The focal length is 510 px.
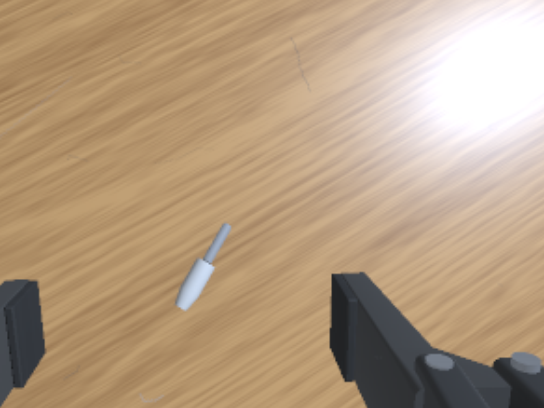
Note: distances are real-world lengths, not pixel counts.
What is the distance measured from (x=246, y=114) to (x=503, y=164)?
0.119 m

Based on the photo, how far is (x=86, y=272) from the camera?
0.201 meters

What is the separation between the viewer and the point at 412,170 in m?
0.236

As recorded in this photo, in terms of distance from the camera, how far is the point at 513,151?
0.247 m

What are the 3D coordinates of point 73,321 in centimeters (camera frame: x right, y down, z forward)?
(-7.9, 4.7, 19.7)

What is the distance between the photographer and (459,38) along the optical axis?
25.0cm

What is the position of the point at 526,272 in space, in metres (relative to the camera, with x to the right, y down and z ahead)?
(0.110, 0.030, 0.239)

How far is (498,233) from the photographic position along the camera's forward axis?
0.785 ft

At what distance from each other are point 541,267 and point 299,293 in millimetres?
110

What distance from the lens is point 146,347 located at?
0.202 meters

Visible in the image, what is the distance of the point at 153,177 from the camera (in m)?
0.212

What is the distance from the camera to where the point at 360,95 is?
236 mm

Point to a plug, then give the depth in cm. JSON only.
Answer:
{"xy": [200, 272], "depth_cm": 20.2}
